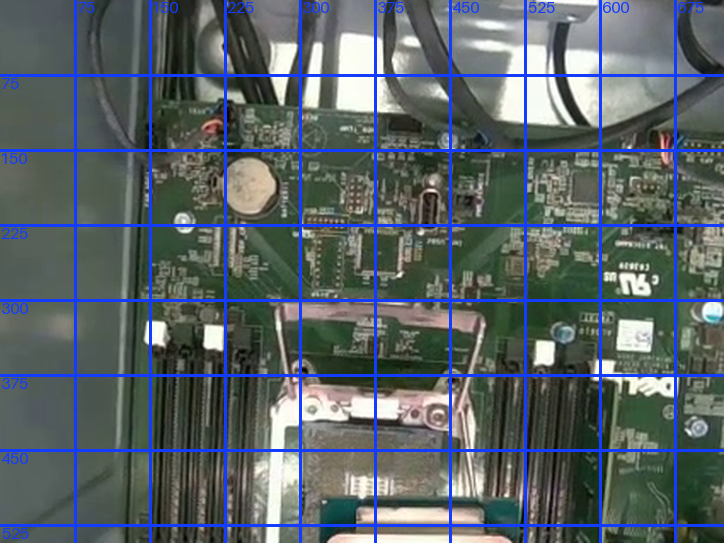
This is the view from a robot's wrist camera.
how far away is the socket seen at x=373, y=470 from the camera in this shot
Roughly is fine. Approx. 246 millimeters
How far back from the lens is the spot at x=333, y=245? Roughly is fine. Approx. 255 millimeters
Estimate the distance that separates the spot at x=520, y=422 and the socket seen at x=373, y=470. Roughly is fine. Approx. 58 millimeters
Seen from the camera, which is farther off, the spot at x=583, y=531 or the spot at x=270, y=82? The spot at x=270, y=82
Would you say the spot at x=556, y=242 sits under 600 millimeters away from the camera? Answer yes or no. Yes
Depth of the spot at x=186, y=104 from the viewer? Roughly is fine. Approx. 258 millimeters
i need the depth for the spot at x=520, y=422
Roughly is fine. Approx. 248 millimeters
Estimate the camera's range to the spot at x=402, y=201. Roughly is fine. Approx. 254 millimeters
